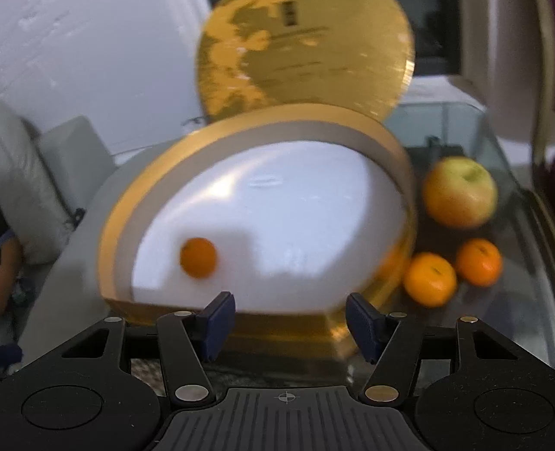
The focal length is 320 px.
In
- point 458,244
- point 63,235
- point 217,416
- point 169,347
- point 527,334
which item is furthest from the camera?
point 63,235

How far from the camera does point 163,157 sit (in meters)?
0.442

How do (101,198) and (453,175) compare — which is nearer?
(453,175)

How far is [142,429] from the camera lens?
0.046 m

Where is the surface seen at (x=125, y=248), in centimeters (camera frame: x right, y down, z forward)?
(-19.8, 2.9, 38.7)

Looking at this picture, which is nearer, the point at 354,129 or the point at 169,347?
the point at 169,347

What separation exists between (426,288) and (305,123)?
0.954 ft

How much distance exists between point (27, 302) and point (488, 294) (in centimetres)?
84.5

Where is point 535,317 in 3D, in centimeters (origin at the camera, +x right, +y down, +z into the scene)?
(27.0, 9.6, 24.9)

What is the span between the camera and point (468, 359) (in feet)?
0.209

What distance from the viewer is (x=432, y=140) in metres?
0.451

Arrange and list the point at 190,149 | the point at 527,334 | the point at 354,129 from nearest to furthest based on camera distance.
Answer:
1. the point at 527,334
2. the point at 354,129
3. the point at 190,149

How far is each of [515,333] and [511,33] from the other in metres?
0.447

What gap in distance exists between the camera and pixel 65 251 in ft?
1.681

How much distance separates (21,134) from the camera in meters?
0.538

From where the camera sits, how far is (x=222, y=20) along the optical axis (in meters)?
0.476

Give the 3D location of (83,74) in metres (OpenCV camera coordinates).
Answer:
(-0.432, -0.334, 0.564)

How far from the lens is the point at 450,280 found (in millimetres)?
258

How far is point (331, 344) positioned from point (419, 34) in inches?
23.34

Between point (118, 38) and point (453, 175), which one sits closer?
point (453, 175)

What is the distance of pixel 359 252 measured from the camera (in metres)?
0.320

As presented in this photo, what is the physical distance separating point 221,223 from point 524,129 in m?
0.555

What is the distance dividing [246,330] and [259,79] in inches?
15.36
